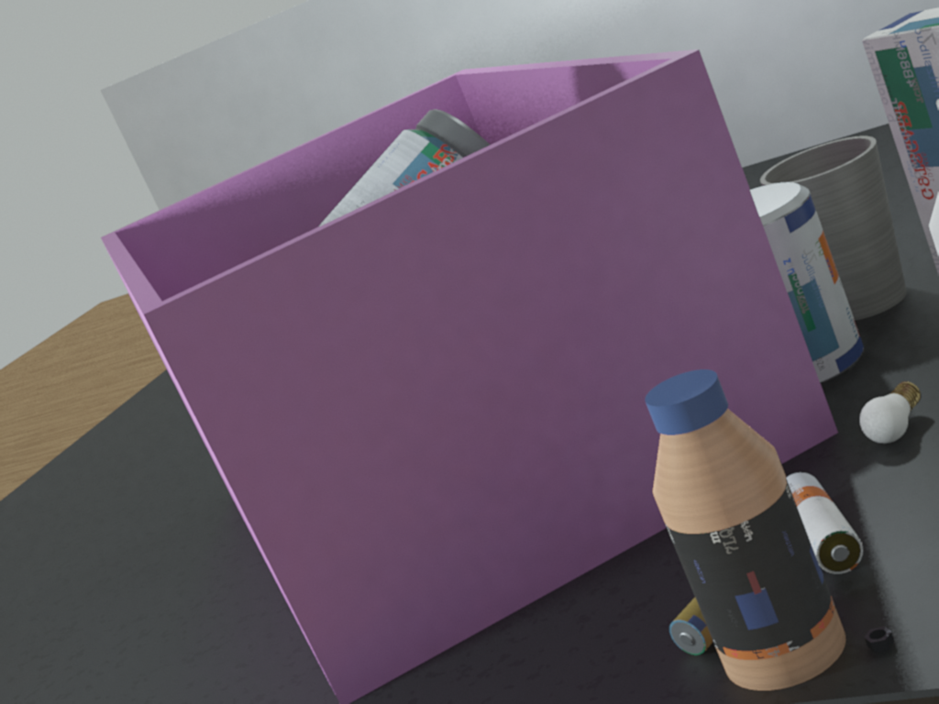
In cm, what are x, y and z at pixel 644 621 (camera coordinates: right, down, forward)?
(8.2, 12.6, 65.5)

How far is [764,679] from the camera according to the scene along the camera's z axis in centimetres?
56.5

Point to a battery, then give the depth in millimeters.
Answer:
(825,525), 626 millimeters

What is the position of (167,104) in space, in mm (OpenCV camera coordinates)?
(-344, -282, 1594)

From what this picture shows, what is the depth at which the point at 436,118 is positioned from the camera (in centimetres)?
75.4

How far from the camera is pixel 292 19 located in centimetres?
149.0

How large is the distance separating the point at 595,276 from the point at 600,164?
5.5cm

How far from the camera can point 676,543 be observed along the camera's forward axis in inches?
22.16

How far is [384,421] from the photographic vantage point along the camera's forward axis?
2.225ft

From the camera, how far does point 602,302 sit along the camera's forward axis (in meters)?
0.70

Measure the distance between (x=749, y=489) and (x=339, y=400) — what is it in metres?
0.22

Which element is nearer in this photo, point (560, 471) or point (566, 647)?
point (566, 647)

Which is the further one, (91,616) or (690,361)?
(91,616)

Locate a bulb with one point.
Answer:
[889, 413]

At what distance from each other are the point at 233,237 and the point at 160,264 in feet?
0.18

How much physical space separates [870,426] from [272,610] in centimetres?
36.6

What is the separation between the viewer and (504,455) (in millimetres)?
700

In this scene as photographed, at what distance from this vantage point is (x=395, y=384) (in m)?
0.68
